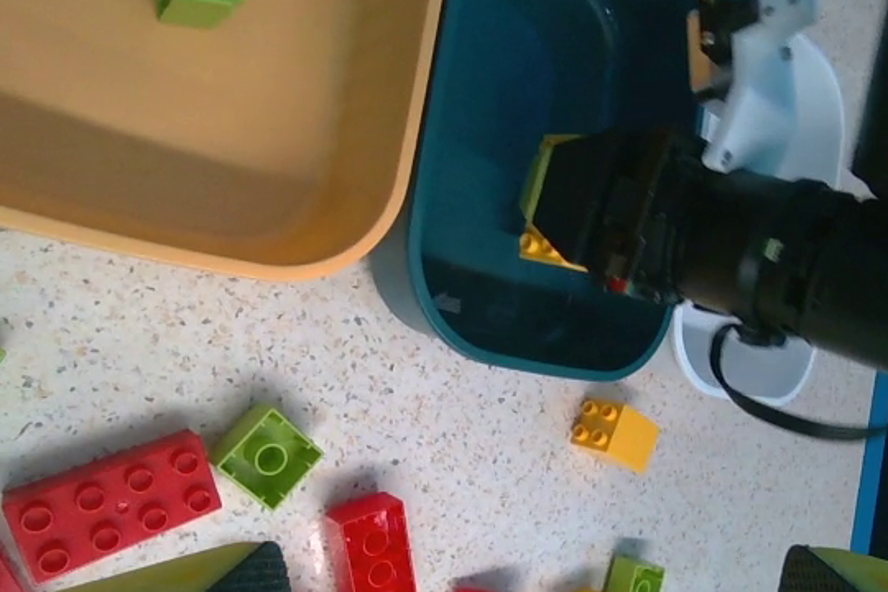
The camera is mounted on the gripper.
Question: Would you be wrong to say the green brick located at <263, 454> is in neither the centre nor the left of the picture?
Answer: Yes.

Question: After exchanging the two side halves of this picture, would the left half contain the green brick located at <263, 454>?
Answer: No.

